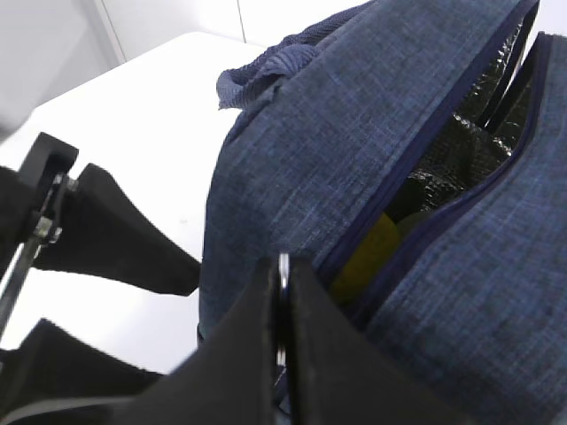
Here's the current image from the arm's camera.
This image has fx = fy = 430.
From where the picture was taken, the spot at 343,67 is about 5.3 inches away.
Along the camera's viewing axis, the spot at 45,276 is 15.4 inches out.
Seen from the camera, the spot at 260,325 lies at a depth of 3.3 inches.
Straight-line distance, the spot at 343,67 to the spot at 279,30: 21.5 inches.
